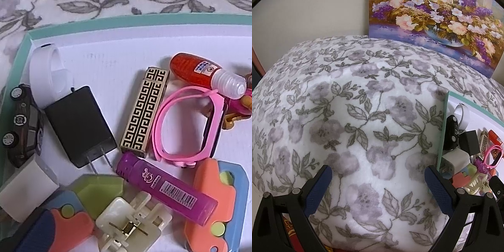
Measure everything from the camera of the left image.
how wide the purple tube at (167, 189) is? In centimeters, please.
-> 2.0 cm
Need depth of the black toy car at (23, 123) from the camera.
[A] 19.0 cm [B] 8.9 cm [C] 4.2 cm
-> [A] 19.0 cm
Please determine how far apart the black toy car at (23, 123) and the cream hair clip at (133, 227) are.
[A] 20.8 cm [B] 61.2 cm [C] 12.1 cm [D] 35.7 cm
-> [C] 12.1 cm
